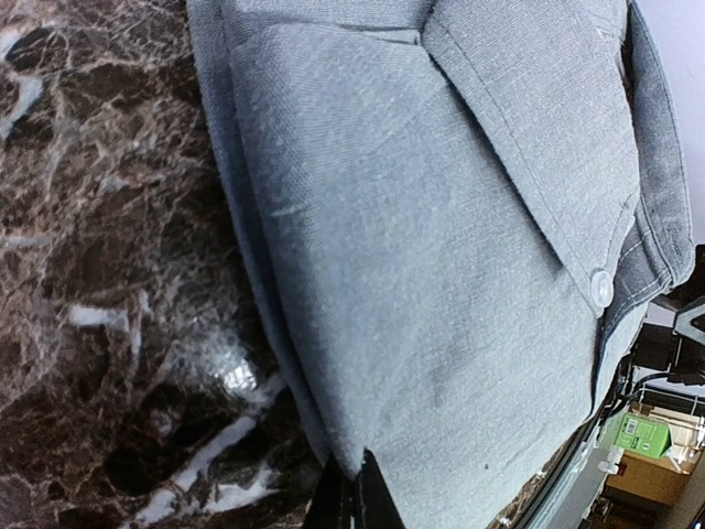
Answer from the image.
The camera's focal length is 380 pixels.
Looking at pixel (594, 432) and pixel (589, 325), the camera sits closer to pixel (589, 325).
Going straight from pixel (540, 320) to pixel (278, 84) covers 12.7 centimetres.
As the crow flies, pixel (594, 432) to pixel (505, 244) is 40.2 centimetres.
Of pixel (366, 190) and pixel (540, 320), nearest the camera position is pixel (366, 190).
Looking at pixel (505, 244) and pixel (278, 84), the camera sits closer to pixel (278, 84).
